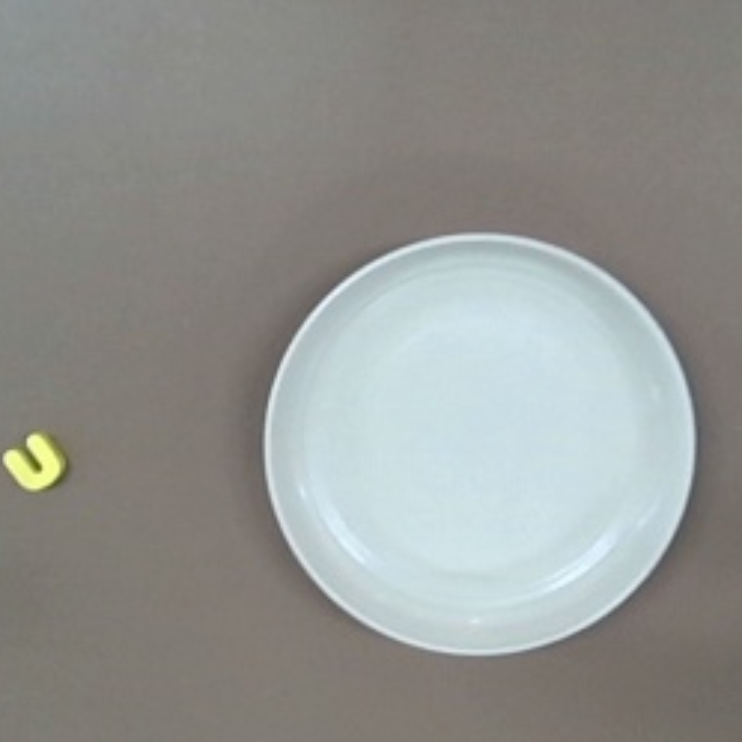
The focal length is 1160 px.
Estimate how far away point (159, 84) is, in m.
0.529
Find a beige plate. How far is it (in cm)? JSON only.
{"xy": [481, 445], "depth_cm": 55.3}
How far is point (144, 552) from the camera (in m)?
0.572
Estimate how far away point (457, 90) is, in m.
0.526
